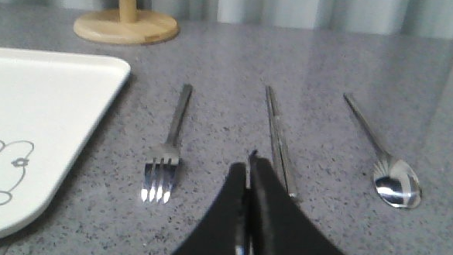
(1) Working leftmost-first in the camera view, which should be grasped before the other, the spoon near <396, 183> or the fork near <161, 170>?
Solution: the fork
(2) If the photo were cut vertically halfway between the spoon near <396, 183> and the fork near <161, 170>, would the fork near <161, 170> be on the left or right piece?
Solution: left
